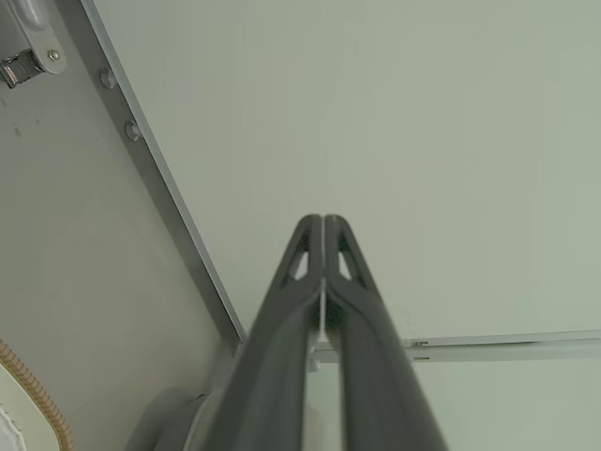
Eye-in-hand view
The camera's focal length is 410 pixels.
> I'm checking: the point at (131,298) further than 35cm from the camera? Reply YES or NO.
YES
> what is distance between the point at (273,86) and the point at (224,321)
63.4cm
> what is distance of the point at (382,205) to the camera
69.9cm
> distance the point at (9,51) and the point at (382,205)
59.6cm
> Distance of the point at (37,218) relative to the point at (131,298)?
22.5cm
